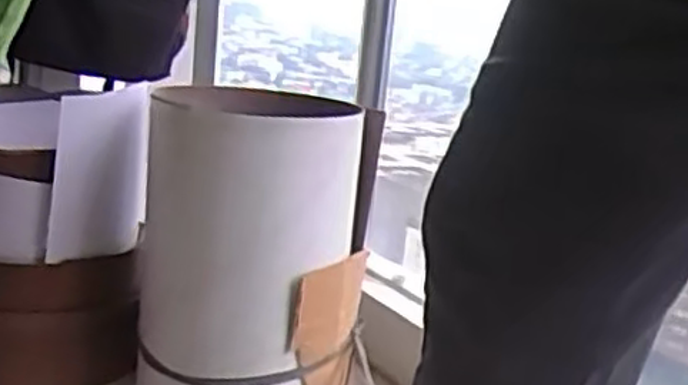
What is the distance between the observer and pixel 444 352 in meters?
0.68

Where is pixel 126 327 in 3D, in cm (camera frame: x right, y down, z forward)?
(-26.3, 16.3, 106.9)

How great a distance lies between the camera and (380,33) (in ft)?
5.18

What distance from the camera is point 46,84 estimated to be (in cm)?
121.1

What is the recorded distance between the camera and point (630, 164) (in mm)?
590

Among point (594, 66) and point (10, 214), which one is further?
point (10, 214)

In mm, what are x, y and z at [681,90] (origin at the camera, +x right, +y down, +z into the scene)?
(202, -61, 563)

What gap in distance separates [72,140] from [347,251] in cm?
33.3

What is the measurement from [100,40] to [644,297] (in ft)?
2.42

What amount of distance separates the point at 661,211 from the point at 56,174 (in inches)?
24.75

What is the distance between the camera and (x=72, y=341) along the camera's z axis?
39.95 inches

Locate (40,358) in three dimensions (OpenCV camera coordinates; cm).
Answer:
(-34.1, 18.7, 98.5)

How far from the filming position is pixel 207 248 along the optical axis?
0.96 meters

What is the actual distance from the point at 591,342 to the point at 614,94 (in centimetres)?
17.0

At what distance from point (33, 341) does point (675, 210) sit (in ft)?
2.30

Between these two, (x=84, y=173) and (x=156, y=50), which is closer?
(x=84, y=173)

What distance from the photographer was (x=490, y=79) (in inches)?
24.48

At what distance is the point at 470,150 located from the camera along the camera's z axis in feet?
2.08

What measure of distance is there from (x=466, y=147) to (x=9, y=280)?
59.4cm

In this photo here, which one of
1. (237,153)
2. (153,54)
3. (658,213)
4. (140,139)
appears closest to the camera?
(658,213)

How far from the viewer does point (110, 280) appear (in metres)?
1.06

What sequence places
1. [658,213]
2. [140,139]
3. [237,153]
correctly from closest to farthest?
1. [658,213]
2. [237,153]
3. [140,139]
